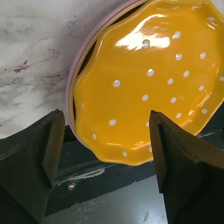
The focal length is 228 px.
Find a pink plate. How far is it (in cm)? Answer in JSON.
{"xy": [80, 54], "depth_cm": 19.4}
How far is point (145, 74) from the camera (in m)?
0.234
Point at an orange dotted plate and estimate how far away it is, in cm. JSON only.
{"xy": [155, 79], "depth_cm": 24.3}
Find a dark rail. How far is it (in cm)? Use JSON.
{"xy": [103, 177], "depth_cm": 33.3}
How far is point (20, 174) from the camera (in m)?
0.080
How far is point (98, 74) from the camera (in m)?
0.207
